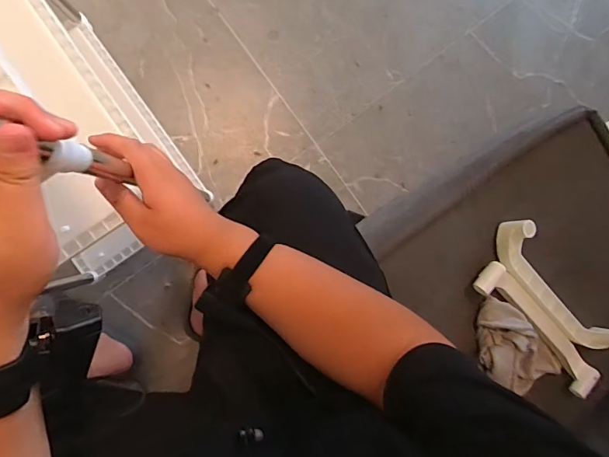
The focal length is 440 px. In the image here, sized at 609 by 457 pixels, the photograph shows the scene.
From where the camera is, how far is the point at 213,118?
0.966m

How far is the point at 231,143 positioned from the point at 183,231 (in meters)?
0.563

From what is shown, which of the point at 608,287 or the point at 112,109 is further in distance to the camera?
the point at 608,287

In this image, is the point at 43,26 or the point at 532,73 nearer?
the point at 43,26

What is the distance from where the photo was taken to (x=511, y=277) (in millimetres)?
692

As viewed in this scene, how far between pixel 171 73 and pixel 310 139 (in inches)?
12.93

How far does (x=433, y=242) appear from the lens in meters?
0.694

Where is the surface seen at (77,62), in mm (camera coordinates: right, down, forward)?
(-301, -220, 590)

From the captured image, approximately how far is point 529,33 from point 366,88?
428mm

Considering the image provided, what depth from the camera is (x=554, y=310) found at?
0.709 meters

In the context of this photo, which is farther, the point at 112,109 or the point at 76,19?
the point at 76,19

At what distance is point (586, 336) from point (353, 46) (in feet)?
2.507

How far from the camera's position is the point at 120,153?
0.424 meters

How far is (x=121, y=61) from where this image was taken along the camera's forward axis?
93.6cm

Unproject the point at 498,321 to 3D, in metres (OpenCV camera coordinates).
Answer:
(0.310, 0.149, 0.689)

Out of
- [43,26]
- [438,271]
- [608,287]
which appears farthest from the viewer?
[608,287]

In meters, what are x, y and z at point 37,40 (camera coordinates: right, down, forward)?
(-0.345, -0.243, 0.578)

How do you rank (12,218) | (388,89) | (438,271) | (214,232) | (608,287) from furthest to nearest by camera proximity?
1. (388,89)
2. (608,287)
3. (438,271)
4. (214,232)
5. (12,218)

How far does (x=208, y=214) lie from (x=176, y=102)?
0.572 m

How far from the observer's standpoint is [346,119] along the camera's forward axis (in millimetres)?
1016

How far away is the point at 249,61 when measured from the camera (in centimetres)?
97.9

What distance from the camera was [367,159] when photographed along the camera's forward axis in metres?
1.040

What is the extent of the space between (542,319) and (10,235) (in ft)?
2.455
